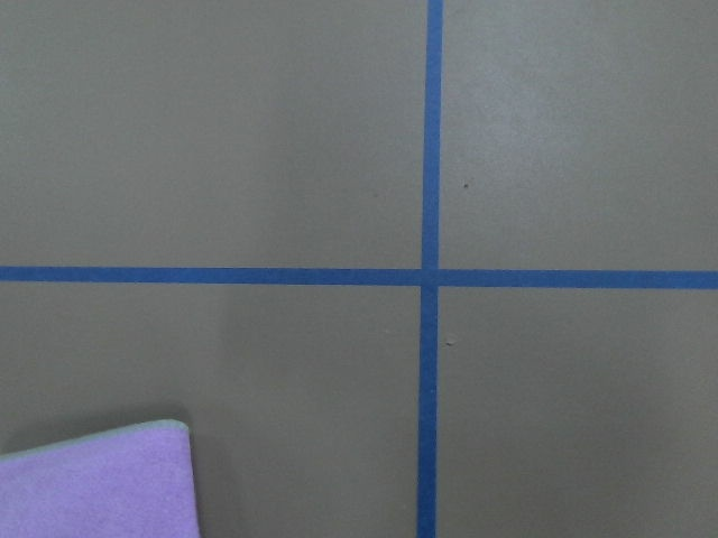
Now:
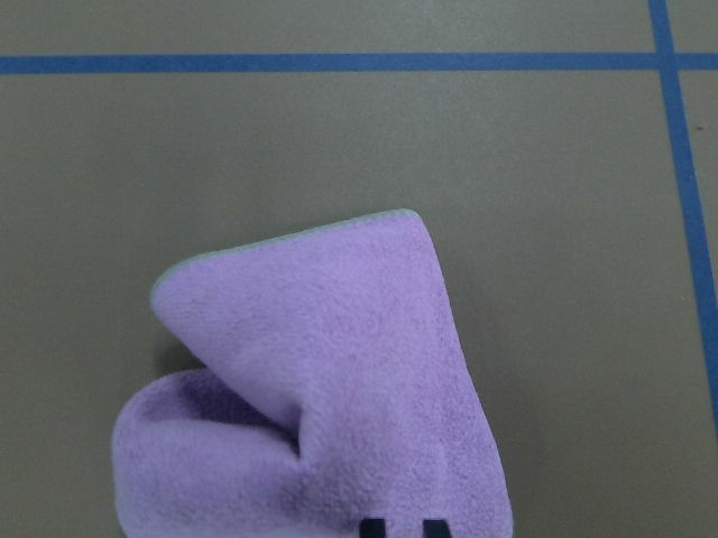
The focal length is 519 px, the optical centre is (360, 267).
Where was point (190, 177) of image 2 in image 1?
[36, 367]
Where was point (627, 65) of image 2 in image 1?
[392, 281]
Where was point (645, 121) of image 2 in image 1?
[399, 335]
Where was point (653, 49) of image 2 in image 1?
[419, 266]
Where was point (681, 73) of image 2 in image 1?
[441, 289]
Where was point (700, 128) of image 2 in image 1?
[449, 344]
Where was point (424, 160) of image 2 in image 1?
[208, 363]
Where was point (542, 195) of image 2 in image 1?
[298, 400]
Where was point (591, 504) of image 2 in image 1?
out of view
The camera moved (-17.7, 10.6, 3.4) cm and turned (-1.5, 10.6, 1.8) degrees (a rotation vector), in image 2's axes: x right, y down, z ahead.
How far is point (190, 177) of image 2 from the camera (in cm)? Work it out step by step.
Same point in image 1: (36, 367)
Lens distortion: small
With the camera's turn undone = (36, 367) rotated by (1.5, -10.6, -1.8) degrees = (-111, 380)
Shift in x = -111 − 190 = -301 px
Pixels from centre = -111 − 360 = -471 px
Depth = (focal length × move right − pixels from centre × move ahead) / shift = (519 × (-17.7) − (-471) × 3.4) / (-301) = (-9186.3 − (-1601.4)) / (-301) = -7584.9 / (-301) = 25.2 cm
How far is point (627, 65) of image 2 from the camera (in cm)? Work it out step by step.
Same point in image 1: (392, 281)
Lens distortion: small
With the camera's turn undone = (392, 281) rotated by (1.5, -10.6, -1.8) degrees = (296, 268)
Shift in x = 296 − 627 = -331 px
Pixels from centre = 296 − 360 = -64 px
Depth = (focal length × move right − pixels from centre × move ahead) / shift = (519 × (-17.7) − (-64) × 3.4) / (-331) = (-9186.3 − (-217.6)) / (-331) = -8968.7 / (-331) = 27.1 cm
